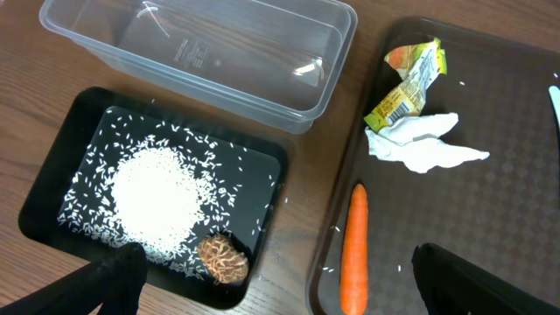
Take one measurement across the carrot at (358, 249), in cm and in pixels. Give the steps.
Real size ≈ 2.6 cm
Edges: (343, 249), (367, 249)
Apparent size = 367 - 343 = 24 px
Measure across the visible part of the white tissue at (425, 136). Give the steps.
Real size ≈ 5.9 cm
Edges: (421, 117), (432, 167)
Apparent size = √((432 - 421)² + (167 - 117)²) = 51 px
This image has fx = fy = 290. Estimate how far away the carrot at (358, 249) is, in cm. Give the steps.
Distance = focal length × real size / apparent size = 290 × 2.6 / 24 = 31.4 cm
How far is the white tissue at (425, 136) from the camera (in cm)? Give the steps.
Distance = focal length × real size / apparent size = 290 × 5.9 / 51 = 33.5 cm
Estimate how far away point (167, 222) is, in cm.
34.2
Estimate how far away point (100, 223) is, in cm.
34.5
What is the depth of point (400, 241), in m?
0.331
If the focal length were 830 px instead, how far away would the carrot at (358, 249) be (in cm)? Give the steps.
Distance = focal length × real size / apparent size = 830 × 2.6 / 24 = 89.9 cm
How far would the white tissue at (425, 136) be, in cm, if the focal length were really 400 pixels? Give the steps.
Distance = focal length × real size / apparent size = 400 × 5.9 / 51 = 46.3 cm
